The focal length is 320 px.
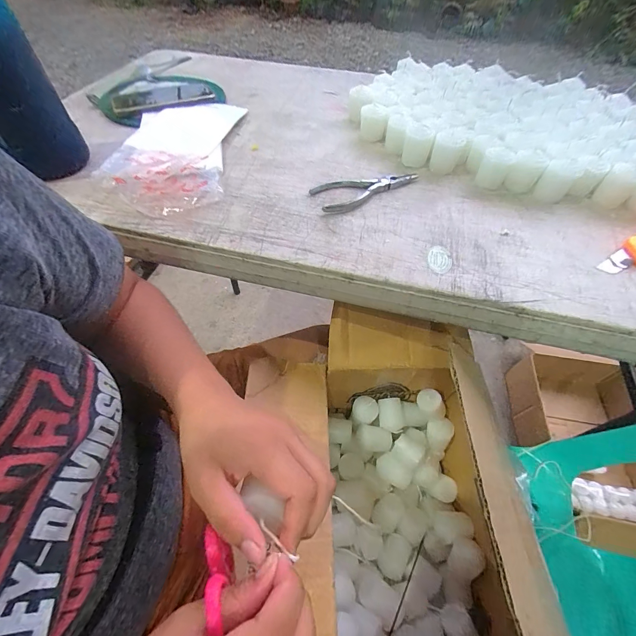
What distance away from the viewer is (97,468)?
0.752ft

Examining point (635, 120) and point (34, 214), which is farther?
point (635, 120)

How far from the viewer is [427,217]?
39.4cm

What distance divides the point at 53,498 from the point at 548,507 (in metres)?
0.641

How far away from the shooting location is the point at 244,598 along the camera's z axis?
0.551 feet

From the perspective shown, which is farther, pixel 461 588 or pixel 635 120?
pixel 635 120

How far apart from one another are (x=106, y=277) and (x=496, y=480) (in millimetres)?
393

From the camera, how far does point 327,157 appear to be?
0.470 metres

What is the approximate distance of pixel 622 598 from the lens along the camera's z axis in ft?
1.379

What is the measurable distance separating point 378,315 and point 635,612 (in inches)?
19.59

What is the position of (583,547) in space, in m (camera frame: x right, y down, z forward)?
(0.390, 0.336, 0.472)

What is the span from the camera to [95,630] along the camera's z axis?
248mm

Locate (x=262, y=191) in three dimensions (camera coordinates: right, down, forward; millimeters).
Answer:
(-70, -162, 413)

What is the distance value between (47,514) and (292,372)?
0.255 m

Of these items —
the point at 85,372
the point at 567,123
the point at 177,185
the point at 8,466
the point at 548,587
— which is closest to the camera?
the point at 8,466

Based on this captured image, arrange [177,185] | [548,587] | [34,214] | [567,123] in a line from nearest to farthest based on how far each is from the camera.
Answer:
[34,214] → [548,587] → [177,185] → [567,123]

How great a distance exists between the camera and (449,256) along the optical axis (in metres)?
0.360

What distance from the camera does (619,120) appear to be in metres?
0.490

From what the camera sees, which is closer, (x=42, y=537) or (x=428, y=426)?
(x=42, y=537)

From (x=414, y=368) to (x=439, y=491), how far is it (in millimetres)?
201

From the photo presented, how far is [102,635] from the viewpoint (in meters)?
0.251

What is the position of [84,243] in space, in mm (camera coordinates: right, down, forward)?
(-172, -55, 240)

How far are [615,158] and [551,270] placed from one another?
8.57 inches
